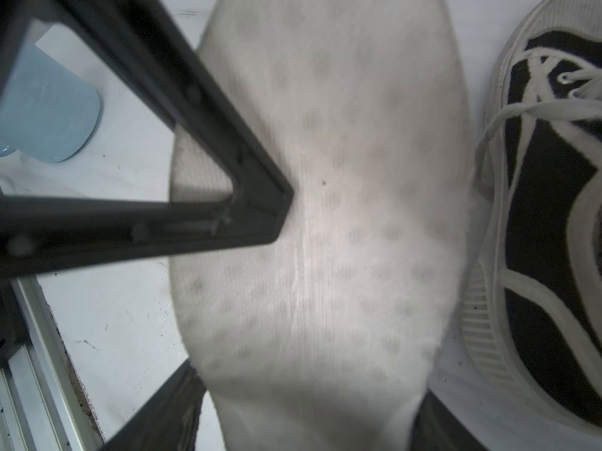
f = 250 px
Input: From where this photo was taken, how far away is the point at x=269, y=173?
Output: 58 mm.
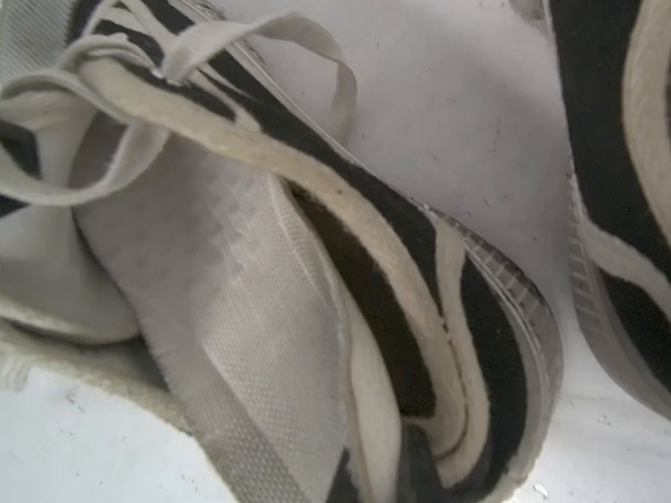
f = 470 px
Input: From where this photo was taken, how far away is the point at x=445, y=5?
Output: 161 mm.
